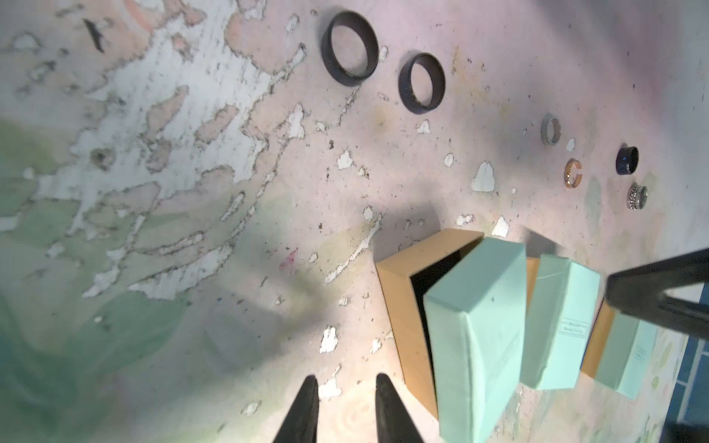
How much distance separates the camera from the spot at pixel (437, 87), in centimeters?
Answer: ~12.2 cm
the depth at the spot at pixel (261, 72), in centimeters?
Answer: ~8.9 cm
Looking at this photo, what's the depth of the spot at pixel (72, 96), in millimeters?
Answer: ~69 mm
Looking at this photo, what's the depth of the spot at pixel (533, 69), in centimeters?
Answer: ~15.5 cm
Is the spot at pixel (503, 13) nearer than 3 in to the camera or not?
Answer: no
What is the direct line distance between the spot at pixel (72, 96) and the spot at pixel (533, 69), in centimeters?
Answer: ~22.1 cm
